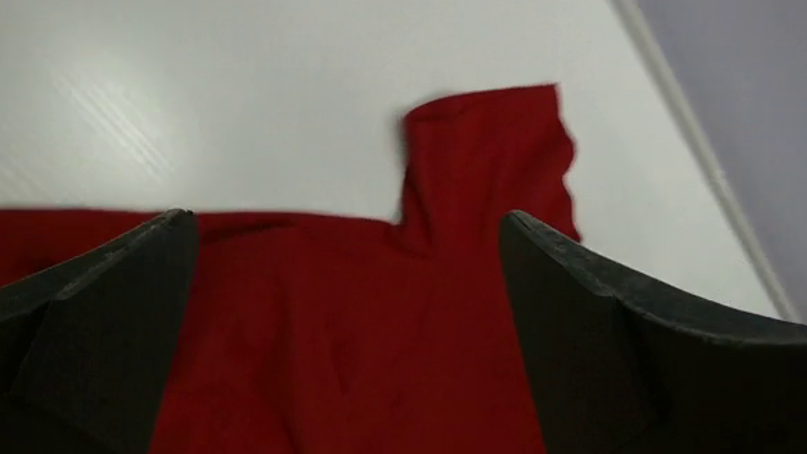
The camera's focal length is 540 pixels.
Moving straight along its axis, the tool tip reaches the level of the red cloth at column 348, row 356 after 6.0 centimeters.
